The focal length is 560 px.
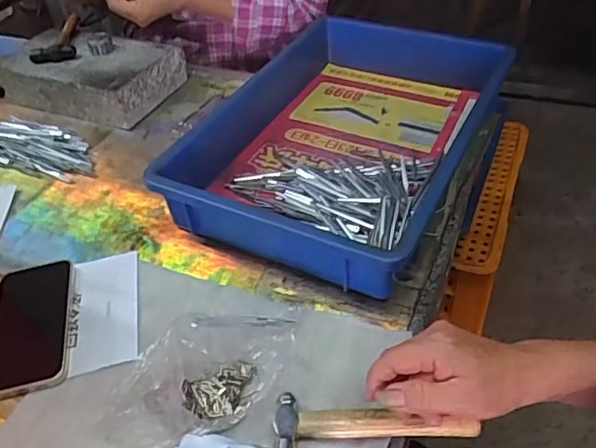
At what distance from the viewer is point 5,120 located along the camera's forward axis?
30.58 inches

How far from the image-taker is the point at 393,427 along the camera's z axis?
422mm

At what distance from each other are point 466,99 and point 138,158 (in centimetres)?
42.5

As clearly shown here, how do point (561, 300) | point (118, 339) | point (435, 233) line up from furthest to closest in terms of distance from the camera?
point (561, 300)
point (435, 233)
point (118, 339)

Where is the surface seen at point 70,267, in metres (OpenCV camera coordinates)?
(-0.235, 0.045, 0.578)

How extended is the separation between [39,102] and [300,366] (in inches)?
22.55

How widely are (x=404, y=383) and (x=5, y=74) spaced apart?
0.723m

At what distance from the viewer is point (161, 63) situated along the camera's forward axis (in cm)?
79.1

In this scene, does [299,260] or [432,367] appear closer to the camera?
[432,367]

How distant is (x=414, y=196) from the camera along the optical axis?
578 mm

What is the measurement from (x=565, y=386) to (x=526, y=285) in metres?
0.796

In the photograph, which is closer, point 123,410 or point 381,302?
point 123,410

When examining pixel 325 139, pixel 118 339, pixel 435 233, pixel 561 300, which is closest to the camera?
pixel 118 339

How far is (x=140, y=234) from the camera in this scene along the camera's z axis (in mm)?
618

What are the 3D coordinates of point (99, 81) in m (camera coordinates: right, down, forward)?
(-0.267, -0.191, 0.753)

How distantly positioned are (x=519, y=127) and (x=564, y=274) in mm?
315

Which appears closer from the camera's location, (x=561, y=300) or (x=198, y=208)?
(x=198, y=208)

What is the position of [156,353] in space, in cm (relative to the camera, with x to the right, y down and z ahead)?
(-11.6, 10.6, 46.1)

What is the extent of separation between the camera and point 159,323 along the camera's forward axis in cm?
52.3

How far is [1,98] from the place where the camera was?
83.3 cm

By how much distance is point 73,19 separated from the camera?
83.6cm

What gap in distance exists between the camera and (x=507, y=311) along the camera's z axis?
1.082 metres

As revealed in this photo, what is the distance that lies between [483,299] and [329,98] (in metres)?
0.413
